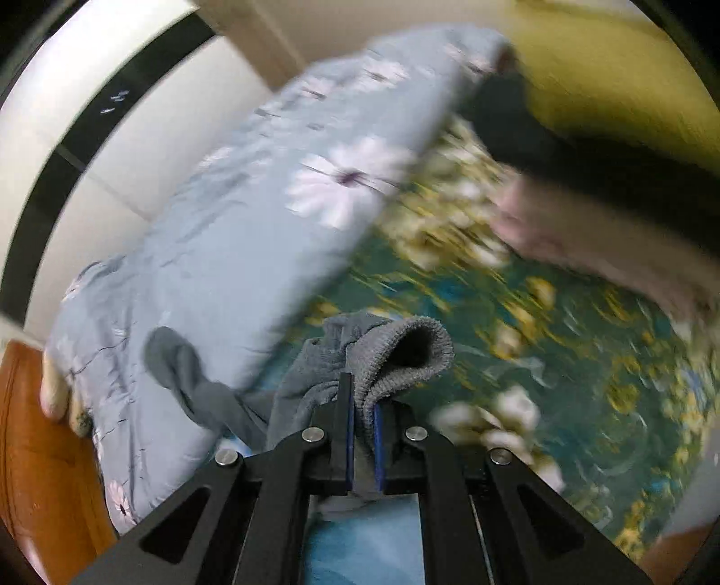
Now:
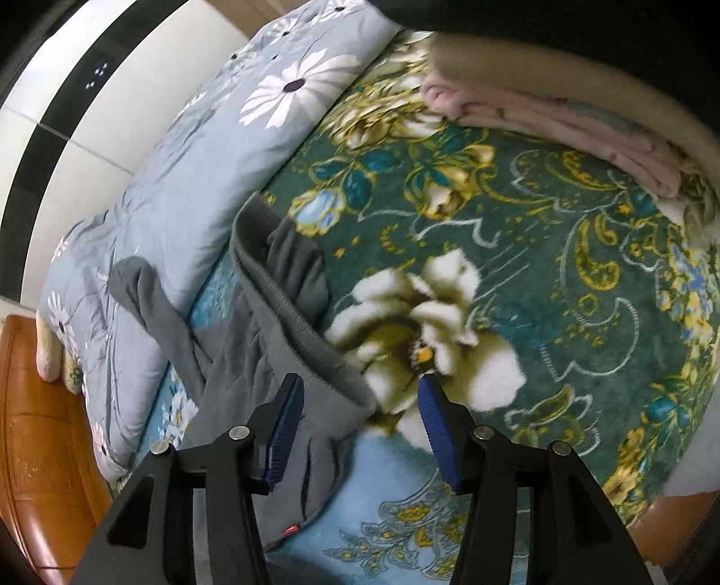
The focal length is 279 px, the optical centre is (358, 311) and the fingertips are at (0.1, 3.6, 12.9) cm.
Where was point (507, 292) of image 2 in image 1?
[557, 422]
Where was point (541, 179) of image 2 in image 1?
[587, 319]
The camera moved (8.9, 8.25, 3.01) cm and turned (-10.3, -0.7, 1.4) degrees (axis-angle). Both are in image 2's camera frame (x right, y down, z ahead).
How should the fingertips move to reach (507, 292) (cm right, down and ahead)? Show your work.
In image 1: (557, 422)
Lens distortion: too large to triangulate
Estimated depth ≈ 19.5 cm
Right of the camera ≈ 11.6 cm
Down from the camera ≈ -1.5 cm
Offset = (right, down, depth) - fingertips = (11.6, -1.5, 19.5) - (0.1, 3.6, 12.9) = (11.5, -5.1, 6.6) cm
Between the fingers? no
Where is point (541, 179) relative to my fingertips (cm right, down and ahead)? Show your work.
In image 1: (587, 319)
Lens distortion: too large to triangulate
Estimated depth ≈ 19.1 cm
Right of the camera ≈ 16.5 cm
Down from the camera ≈ -12.0 cm
Offset = (right, down, depth) - fingertips = (16.5, -12.0, 19.1) - (0.1, 3.6, 12.9) = (16.4, -15.6, 6.2) cm
Between the fingers? no
